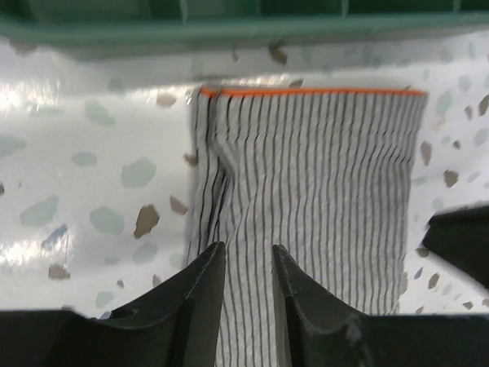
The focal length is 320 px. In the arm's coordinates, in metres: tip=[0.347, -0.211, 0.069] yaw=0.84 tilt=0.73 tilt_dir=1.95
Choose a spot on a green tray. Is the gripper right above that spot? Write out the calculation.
Green tray: at (229, 26)
Going straight down, the gripper lands at: (219, 221)
Error right in the picture ≈ -0.017 m, ignoring height (the point only appears right of the landing spot because of the viewpoint)
Error up in the picture ≈ 0.085 m
Picture right, in the arm's axes = (cos(yaw), sin(yaw)) = (cos(0.84), sin(0.84)) = (0.667, 0.745)
Picture up, in the arm's axes = (-sin(yaw), cos(yaw)) = (-0.745, 0.667)
Move = error right × picture right + error up × picture up = -0.017 × (0.667, 0.745) + 0.085 × (-0.745, 0.667) = (-0.075, 0.044) m
New position = tip + move = (0.347, -0.211) + (-0.075, 0.044) = (0.272, -0.167) m
Length of the move = √((-0.075)² + 0.044²) = 0.087 m
Lined up (within 0.02 m)? 0.087 ≥ 0.02, so no
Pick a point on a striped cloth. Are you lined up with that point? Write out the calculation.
Striped cloth: at (305, 169)
Going straight down, the gripper lands at: (219, 221)
Error right in the picture ≈ 0.059 m
Error up in the picture ≈ 0.030 m
Picture right, in the arm's axes = (cos(yaw), sin(yaw)) = (cos(0.84), sin(0.84)) = (0.667, 0.745)
Picture up, in the arm's axes = (-sin(yaw), cos(yaw)) = (-0.745, 0.667)
Move = error right × picture right + error up × picture up = 0.059 × (0.667, 0.745) + 0.030 × (-0.745, 0.667) = (0.017, 0.064) m
New position = tip + move = (0.347, -0.211) + (0.017, 0.064) = (0.364, -0.147) m
Length of the move = √(0.017² + 0.064²) = 0.066 m
Lined up (within 0.02 m)? 0.066 ≥ 0.02, so no
